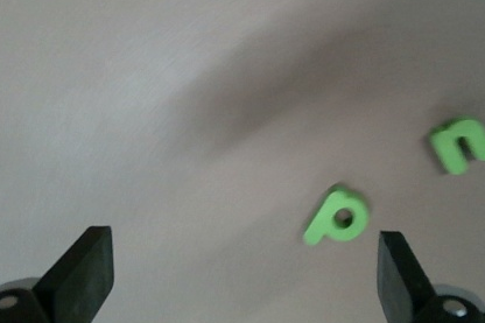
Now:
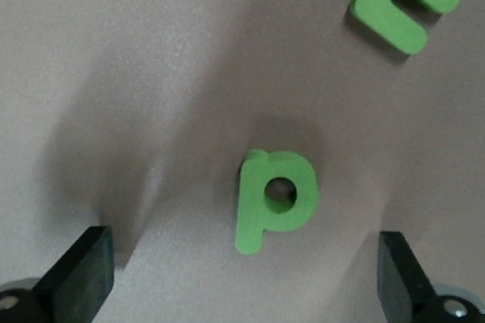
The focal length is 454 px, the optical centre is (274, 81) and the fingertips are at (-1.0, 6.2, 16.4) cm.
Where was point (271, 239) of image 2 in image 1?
[327, 242]
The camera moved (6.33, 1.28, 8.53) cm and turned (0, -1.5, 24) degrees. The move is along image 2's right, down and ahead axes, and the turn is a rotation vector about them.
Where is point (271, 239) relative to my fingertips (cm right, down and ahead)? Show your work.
In image 1: (327, 242)
Lens distortion: small
Corrected for the turn = (327, 242) rotated by (0, 1.5, -24) degrees = (400, 205)
Disparity in x = 400 - 271 = 129 px
Pixels from centre = 400 - 274 = 126 px
Depth = (focal length * move right - pixels from centre * move ahead) / disparity = (454 * 6.33 - 126 * 8.53) / 129 = (2873.82 - 1074.78) / 129 = 1799.04 / 129 = 13.9 cm
Right of the camera = (x - centre x) * depth / focal length = (271 - 274) * 13.9 / 454 = -0.1 cm
Down from the camera = (y - centre y) * depth / focal length = (239 - 81) * 13.9 / 454 = 4.8 cm
From the fingertips = (right, down, depth) - fingertips = (-0.1, 4.8, 13.9) - (-1.0, 6.2, 16.4) = (0.9, -1.4, -2.5) cm
If I closed now, would that point be between the fingertips? maybe
